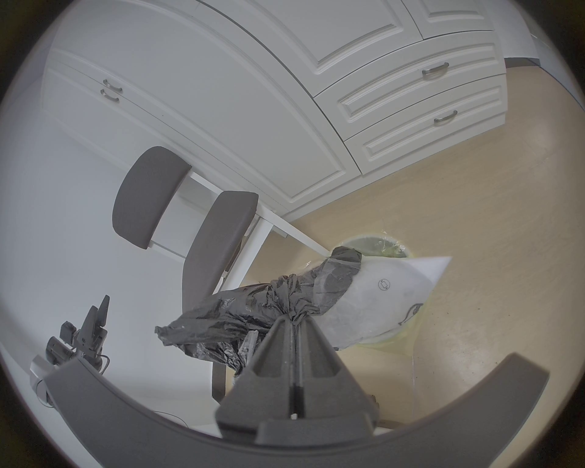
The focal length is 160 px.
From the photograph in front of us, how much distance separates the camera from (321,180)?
0.66m

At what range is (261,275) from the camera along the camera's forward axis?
35.72 inches

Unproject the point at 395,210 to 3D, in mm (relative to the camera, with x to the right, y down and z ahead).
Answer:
(395, -95, 542)

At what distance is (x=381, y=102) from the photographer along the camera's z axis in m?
0.36

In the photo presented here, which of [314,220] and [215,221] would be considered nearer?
[215,221]

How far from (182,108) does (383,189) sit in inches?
32.29

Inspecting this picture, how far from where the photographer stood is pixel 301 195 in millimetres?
733

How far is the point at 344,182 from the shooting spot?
0.65 meters

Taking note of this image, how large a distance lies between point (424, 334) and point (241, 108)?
860 millimetres

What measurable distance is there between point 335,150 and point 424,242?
44.2 cm

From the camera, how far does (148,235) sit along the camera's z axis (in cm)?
48.5

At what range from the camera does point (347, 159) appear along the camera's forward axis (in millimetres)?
557

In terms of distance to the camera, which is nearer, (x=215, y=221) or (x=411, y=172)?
(x=215, y=221)

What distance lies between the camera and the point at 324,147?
20.51 inches

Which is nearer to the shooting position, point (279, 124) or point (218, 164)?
point (279, 124)

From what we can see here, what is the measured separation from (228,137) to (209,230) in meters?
0.33

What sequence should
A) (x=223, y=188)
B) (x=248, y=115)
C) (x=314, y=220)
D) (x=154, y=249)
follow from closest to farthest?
(x=248, y=115) < (x=154, y=249) < (x=223, y=188) < (x=314, y=220)

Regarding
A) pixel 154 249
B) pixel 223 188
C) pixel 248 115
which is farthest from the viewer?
pixel 223 188

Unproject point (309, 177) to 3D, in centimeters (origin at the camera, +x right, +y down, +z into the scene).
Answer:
(7.0, -23.9, 64.2)

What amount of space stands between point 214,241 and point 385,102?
2.136ft

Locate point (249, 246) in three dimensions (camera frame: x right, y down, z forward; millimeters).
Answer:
(-104, 28, 372)

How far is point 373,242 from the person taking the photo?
322 mm

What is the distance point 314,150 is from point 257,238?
1.268 ft
